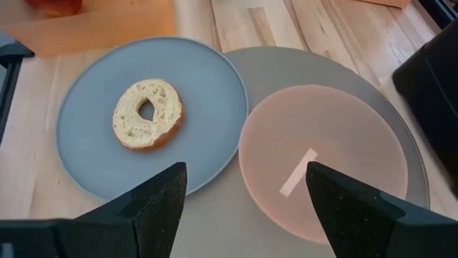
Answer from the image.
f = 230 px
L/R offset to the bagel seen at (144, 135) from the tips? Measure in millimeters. 120mm to the left
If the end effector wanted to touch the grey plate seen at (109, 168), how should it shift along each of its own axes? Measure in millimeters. 165mm to the left, 95mm down, 168mm forward
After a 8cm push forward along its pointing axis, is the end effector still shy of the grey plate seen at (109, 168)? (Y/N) Y
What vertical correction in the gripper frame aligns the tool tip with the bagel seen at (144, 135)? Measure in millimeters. 55mm down
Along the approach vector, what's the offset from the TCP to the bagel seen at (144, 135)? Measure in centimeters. ~18.4cm
